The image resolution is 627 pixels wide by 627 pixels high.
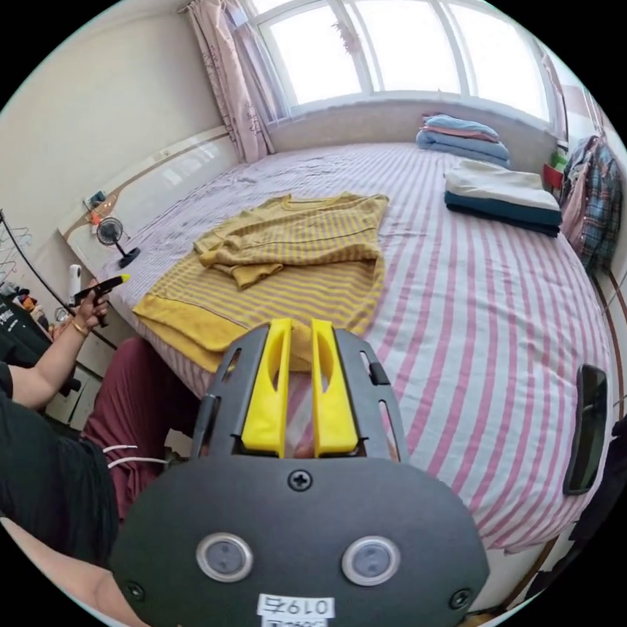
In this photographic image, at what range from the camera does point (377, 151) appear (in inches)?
46.05

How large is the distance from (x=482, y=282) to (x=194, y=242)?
0.934 meters

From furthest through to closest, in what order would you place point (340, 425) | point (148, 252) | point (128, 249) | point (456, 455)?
point (128, 249) → point (148, 252) → point (456, 455) → point (340, 425)

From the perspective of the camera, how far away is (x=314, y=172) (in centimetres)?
105.0

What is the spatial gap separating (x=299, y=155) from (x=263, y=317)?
1.906 m

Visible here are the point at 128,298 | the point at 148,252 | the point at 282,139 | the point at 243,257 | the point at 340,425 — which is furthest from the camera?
the point at 282,139

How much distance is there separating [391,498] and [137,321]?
0.854 meters

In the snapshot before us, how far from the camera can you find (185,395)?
592 millimetres

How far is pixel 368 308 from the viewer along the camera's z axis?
321mm

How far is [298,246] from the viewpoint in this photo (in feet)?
1.695

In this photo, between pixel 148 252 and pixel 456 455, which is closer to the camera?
pixel 456 455

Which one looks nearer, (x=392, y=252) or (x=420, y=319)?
(x=420, y=319)

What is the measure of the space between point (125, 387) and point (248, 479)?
2.201ft

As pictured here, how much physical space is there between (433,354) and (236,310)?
376 mm

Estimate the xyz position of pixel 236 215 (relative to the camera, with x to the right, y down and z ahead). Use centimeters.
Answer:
(-34.6, -45.3, 84.2)

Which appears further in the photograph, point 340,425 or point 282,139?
point 282,139

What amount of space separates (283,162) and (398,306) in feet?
5.988

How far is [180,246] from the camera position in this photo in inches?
32.91

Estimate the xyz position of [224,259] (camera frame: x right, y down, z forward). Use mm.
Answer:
(-247, -153, 529)

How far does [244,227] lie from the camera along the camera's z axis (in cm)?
63.4

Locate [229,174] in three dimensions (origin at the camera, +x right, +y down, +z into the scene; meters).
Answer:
(-0.875, -1.506, 1.796)

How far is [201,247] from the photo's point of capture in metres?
0.685

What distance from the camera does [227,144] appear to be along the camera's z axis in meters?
1.841
